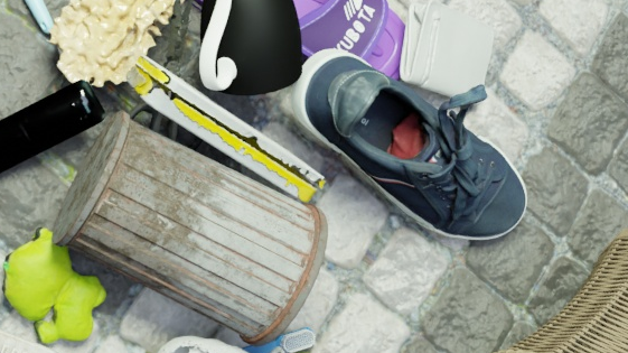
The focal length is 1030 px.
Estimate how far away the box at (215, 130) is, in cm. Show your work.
Edge pixels: (132, 69), (318, 195)
Real span ~ 19.1 cm
Apparent span = sqrt((318 - 132)**2 + (195 - 69)**2) = 225 px
Distance = focal length * real span / apparent span = 1030 * 19.1 / 225 = 87.4 cm
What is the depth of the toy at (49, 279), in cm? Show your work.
Edge pixels: (16, 248), (88, 337)
Real span ~ 9.7 cm
Apparent span = sqrt((88 - 16)**2 + (337 - 248)**2) = 114 px
Distance = focal length * real span / apparent span = 1030 * 9.7 / 114 = 87.6 cm
